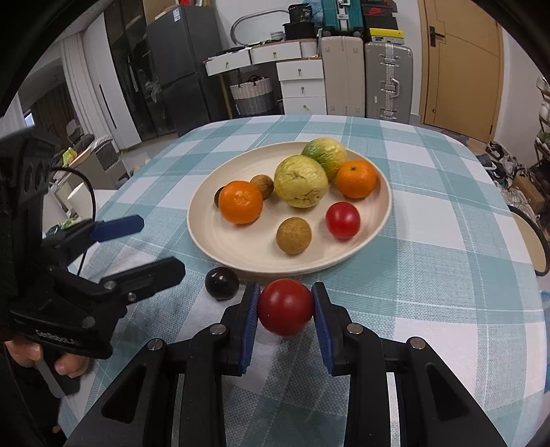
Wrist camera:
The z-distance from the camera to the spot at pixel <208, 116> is 1.66 metres.
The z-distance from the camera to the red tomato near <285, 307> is 0.10 metres.
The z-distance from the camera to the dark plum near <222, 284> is 0.14 metres.
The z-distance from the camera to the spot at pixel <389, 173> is 0.24 metres.
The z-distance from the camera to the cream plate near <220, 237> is 0.19 metres.
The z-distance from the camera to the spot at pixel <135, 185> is 0.33 metres.
